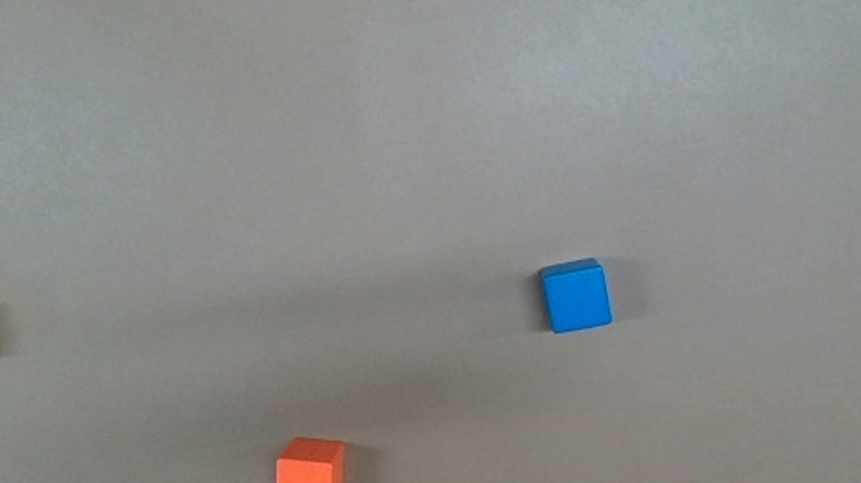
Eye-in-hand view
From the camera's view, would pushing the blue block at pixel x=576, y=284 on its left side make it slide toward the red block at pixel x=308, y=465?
no
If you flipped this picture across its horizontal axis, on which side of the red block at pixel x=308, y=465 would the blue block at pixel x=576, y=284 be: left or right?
right
